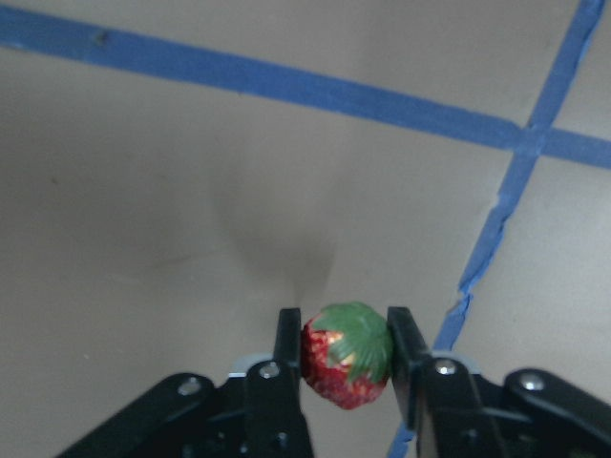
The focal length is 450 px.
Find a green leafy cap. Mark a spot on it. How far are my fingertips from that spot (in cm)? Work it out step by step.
Where the fingertips would meet: pixel (345, 336), depth ≈ 15.9 cm
Green leafy cap: pixel (368, 341), depth ≈ 13.2 cm
Forward = object depth − fingertip depth = 13.2 − 15.9 = -2.7 cm
Right of the fingertips ≈ 0.5 cm
Down from the fingertips ≈ -0.5 cm
Distance = √(forward² + right² + down²) = √((-2.7)² + 0.5² + (-0.5)²) = 2.8 cm
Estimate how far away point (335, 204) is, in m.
0.15
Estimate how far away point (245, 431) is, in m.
0.08
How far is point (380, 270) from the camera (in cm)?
16.5
